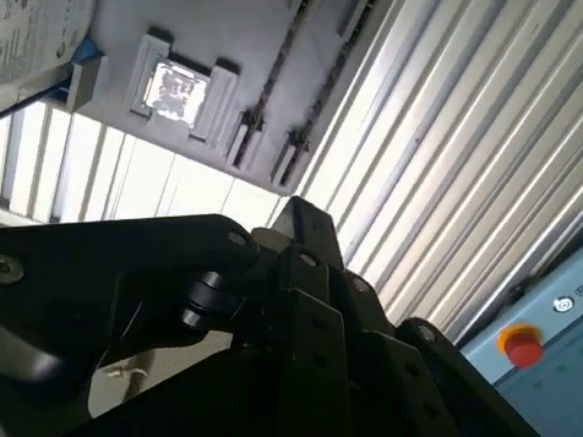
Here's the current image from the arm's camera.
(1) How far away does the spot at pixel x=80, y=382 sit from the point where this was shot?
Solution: about 6.7 centimetres
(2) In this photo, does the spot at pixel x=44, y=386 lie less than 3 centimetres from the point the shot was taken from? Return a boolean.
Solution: false
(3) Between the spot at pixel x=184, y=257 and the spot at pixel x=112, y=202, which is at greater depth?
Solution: the spot at pixel x=112, y=202
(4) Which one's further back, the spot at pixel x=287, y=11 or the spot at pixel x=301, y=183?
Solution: the spot at pixel x=301, y=183
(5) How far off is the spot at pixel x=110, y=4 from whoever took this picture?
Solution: about 30.9 centimetres
